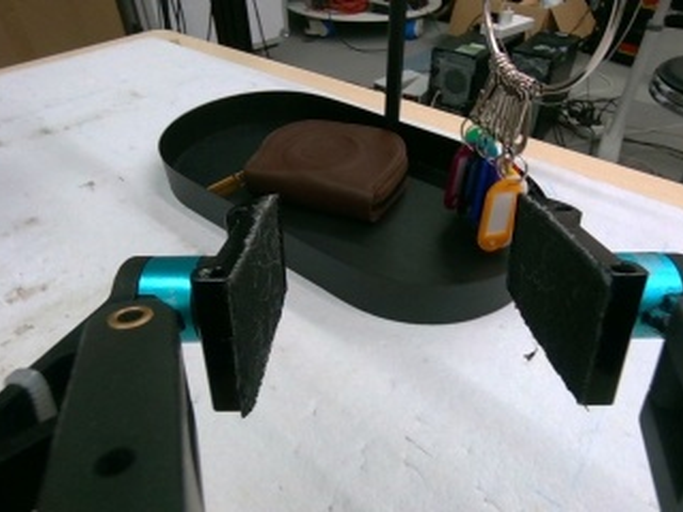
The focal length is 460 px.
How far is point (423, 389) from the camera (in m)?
0.218
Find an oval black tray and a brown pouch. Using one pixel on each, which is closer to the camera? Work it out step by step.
Oval black tray: pixel (402, 265), depth ≈ 28.1 cm
Brown pouch: pixel (331, 165), depth ≈ 31.6 cm
Comparison: 28.1 < 31.6
Answer: oval black tray
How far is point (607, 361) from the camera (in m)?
0.080
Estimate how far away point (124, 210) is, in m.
0.326
